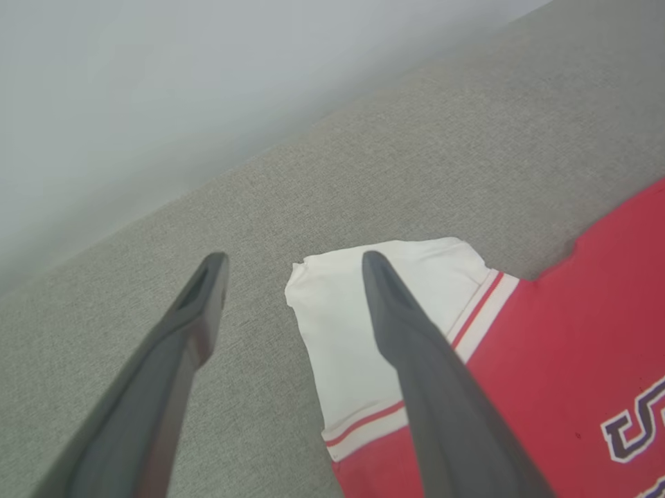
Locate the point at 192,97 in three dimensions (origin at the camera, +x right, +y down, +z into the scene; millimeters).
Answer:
(-175, -191, 403)

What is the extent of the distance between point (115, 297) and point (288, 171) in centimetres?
19.2

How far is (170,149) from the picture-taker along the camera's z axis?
1.440ft

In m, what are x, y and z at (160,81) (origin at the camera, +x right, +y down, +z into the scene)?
(-0.199, -0.195, 0.368)

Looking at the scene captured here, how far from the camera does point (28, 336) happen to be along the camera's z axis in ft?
0.873

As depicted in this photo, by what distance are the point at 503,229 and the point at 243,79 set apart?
0.359 m

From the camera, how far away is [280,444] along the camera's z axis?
0.216 metres

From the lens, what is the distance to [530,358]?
0.231 m

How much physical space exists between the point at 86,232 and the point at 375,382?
0.457 meters

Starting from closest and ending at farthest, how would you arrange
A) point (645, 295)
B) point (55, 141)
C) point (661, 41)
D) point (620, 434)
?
point (620, 434) → point (645, 295) → point (55, 141) → point (661, 41)

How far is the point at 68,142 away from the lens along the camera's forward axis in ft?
1.174

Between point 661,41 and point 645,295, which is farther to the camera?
point 661,41

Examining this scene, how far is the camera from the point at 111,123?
0.370 m

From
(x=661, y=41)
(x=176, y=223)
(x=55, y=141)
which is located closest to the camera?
(x=176, y=223)

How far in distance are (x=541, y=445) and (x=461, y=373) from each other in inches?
7.75

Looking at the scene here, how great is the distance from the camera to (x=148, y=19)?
317mm

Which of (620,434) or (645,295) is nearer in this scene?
(620,434)

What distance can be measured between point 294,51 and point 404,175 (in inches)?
10.38

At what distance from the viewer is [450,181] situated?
300 mm

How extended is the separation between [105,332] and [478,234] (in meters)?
0.309

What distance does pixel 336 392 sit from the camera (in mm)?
228

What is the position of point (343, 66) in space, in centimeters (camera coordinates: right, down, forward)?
(1.6, -27.8, 50.3)

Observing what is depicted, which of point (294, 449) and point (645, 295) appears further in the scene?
point (645, 295)
